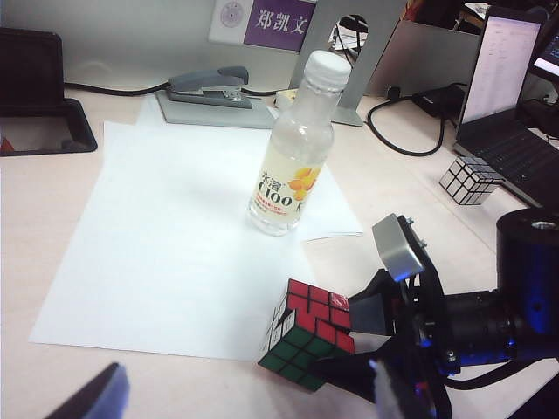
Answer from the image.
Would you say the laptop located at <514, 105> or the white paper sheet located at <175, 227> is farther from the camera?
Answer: the laptop
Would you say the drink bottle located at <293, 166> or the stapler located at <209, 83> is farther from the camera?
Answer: the stapler
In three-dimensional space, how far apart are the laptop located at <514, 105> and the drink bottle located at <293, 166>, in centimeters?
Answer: about 83.4 cm
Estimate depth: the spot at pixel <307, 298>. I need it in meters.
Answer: about 0.326 m
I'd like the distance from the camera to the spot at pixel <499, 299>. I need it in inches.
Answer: about 12.2 in
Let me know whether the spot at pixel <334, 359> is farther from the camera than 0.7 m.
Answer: no
